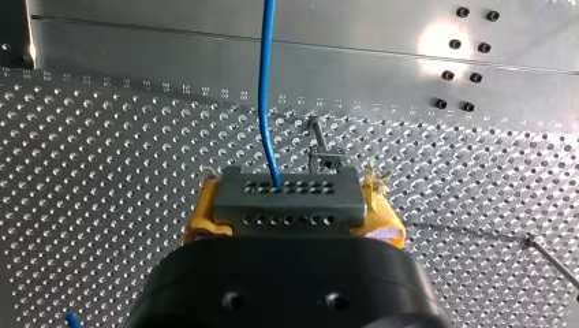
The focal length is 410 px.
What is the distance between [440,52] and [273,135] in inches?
7.51

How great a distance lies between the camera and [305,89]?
427 mm

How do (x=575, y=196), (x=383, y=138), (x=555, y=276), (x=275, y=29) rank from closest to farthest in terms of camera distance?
(x=275, y=29), (x=383, y=138), (x=575, y=196), (x=555, y=276)

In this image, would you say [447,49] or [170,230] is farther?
[170,230]

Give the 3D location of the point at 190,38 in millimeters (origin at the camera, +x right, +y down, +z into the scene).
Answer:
(-97, -129, 406)

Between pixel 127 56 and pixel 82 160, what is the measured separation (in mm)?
129

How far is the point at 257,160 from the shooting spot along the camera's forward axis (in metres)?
0.455

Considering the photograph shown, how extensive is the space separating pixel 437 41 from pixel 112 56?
32.6 cm

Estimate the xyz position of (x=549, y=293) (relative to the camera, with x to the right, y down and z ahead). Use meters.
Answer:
(0.339, 0.161, 0.530)

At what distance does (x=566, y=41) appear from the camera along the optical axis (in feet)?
1.354

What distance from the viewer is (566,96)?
0.434 m

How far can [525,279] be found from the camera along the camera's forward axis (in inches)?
20.50

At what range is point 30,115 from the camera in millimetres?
431

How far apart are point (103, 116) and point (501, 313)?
1.795 feet

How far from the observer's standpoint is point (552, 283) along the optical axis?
0.524m

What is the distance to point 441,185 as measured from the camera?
470mm

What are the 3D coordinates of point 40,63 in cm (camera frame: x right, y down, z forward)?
(-24.9, -10.6, 41.2)

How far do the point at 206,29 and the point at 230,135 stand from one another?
0.363ft

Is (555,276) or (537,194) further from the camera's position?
(555,276)

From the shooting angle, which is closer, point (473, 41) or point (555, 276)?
point (473, 41)

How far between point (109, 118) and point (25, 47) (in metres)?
0.101

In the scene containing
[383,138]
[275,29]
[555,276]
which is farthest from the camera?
[555,276]

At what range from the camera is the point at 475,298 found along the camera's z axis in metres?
0.530
